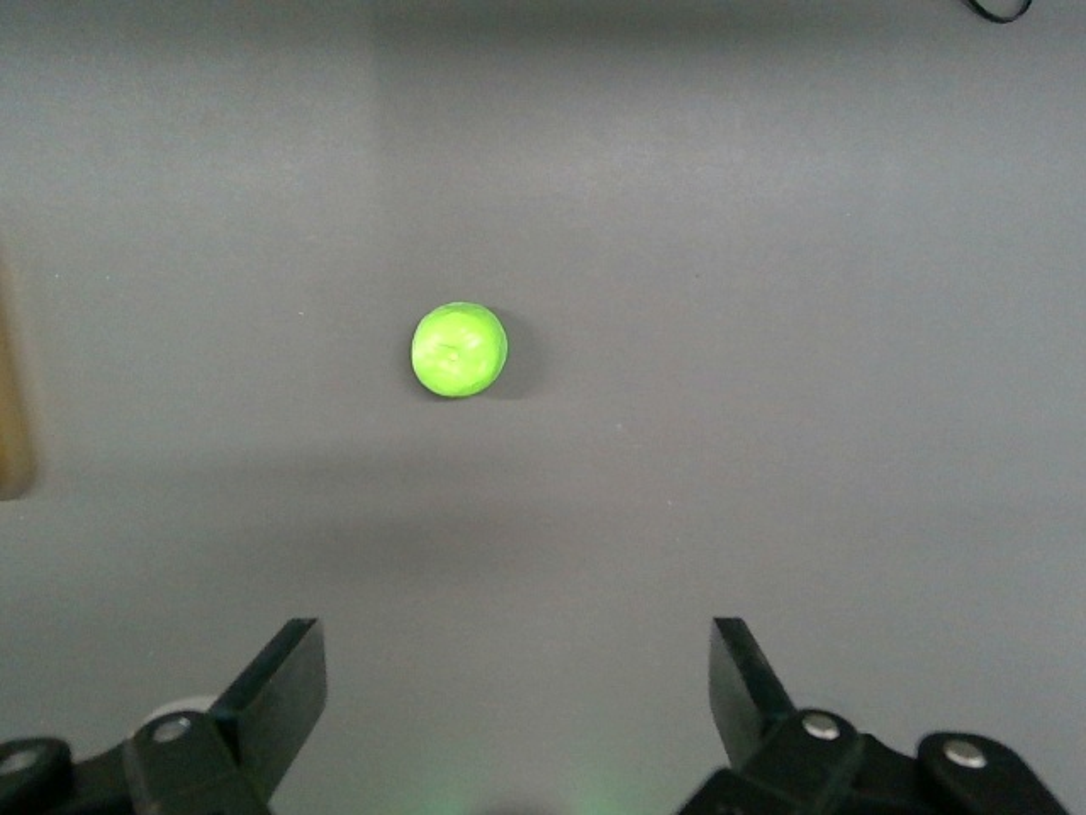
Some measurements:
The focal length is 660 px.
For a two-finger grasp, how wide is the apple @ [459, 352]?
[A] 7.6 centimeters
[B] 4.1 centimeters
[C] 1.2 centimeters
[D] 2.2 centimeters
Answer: [A] 7.6 centimeters
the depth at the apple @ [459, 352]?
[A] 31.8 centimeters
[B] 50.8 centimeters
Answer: [B] 50.8 centimeters
